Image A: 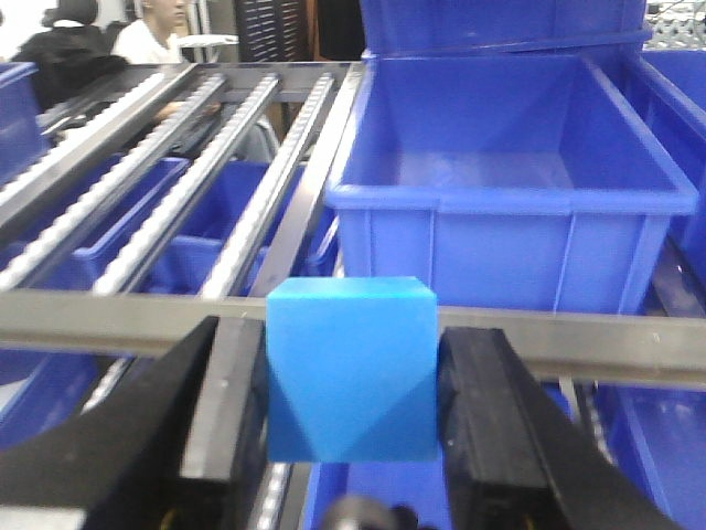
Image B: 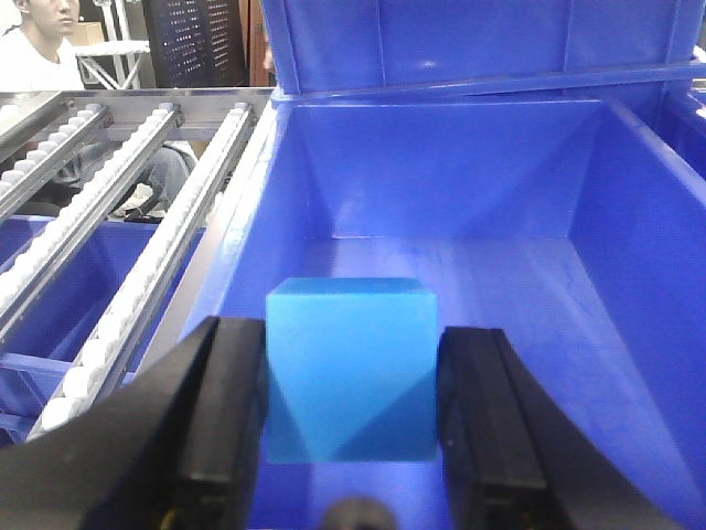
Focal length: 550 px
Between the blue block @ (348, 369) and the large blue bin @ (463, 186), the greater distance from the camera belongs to the large blue bin.
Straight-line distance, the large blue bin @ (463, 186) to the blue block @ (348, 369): 52.9 cm.
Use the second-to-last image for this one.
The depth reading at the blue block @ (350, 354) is 10.9 cm.
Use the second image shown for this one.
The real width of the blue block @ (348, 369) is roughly 3.3 cm.
